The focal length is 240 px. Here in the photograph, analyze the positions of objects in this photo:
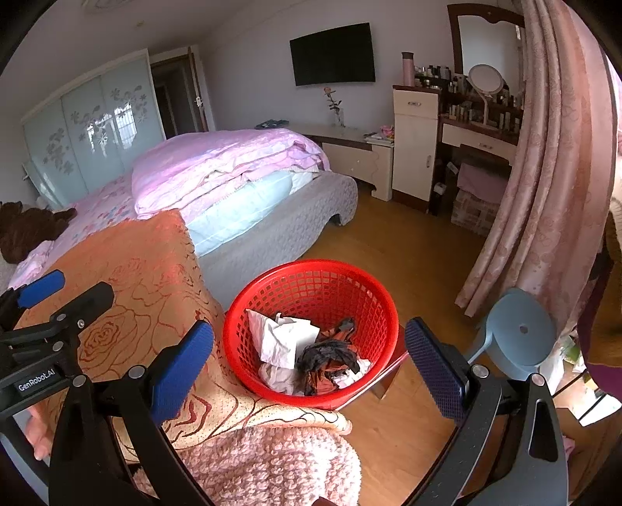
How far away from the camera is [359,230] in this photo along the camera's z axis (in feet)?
4.42

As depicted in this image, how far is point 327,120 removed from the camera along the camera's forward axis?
2.04m

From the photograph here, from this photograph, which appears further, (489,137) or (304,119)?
(304,119)

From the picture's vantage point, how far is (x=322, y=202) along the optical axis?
1142 mm

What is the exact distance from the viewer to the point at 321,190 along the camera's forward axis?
3.757 feet

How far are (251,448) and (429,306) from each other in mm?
906

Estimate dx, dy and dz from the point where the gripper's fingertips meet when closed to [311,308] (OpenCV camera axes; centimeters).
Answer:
(0.4, 4.9, 26.2)

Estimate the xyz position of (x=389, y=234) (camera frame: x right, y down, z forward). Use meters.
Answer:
(0.454, -0.126, 1.291)

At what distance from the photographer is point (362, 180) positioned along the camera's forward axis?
5.841 feet

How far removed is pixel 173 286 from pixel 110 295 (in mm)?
157

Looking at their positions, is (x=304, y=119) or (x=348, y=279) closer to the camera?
(x=348, y=279)

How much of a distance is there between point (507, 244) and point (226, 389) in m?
0.77

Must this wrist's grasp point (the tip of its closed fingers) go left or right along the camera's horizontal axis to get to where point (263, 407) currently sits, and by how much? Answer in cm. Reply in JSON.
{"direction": "left", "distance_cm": 4.4}

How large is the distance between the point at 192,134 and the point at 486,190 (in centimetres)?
228.9

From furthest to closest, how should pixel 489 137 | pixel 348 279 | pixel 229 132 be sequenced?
1. pixel 229 132
2. pixel 489 137
3. pixel 348 279

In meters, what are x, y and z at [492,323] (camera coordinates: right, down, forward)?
(0.503, 0.182, 0.494)

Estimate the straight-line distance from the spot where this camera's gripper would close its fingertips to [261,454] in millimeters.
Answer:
165

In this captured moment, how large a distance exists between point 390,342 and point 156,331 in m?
0.26

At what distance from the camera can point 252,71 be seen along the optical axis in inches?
91.66

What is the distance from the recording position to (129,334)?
0.697 feet

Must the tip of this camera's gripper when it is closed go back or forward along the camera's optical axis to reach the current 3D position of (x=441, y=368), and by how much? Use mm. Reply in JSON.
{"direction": "back", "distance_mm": 59}

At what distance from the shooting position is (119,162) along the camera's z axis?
8.364 ft

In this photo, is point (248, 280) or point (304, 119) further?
point (304, 119)

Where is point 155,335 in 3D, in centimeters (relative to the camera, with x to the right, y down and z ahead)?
(-16.8, 8.6, 21.3)

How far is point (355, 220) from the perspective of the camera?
141.9cm

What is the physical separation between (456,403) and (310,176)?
4.055ft

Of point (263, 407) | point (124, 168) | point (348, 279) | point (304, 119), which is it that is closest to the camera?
point (263, 407)
